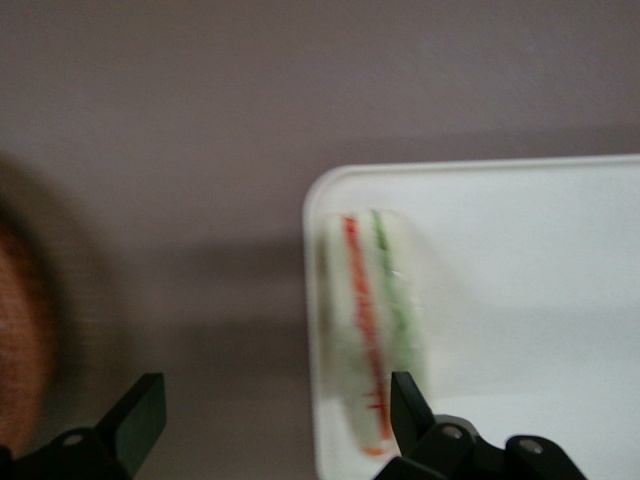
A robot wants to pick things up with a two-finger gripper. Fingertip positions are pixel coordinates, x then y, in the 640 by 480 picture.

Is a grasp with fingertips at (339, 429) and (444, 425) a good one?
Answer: No

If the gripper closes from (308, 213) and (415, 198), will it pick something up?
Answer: No

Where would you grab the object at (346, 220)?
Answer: [[320, 306], [428, 294]]

